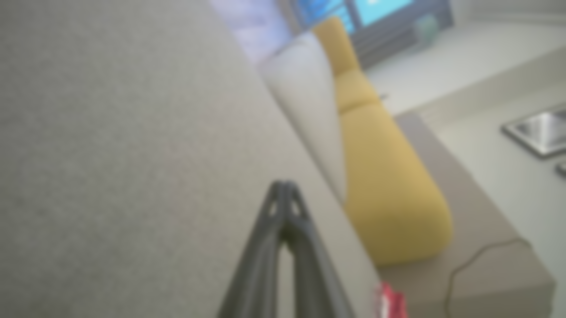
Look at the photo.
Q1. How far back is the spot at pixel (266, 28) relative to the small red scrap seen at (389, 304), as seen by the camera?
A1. 1.483 metres.

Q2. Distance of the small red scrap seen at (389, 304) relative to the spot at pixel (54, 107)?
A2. 0.631 metres.

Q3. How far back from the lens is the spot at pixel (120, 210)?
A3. 0.134 metres.

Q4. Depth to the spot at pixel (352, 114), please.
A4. 1.578 metres.

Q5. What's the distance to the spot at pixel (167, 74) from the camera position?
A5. 0.205 metres.

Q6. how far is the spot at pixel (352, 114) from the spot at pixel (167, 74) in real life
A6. 1.522 metres.

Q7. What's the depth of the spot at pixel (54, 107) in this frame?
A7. 0.122 metres.

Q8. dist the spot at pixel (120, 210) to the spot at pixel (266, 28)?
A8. 2.162 metres.

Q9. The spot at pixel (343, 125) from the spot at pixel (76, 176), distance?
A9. 1.484 metres.

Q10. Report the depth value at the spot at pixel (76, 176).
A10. 0.121 metres.

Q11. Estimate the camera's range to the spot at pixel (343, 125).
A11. 1.488 metres.

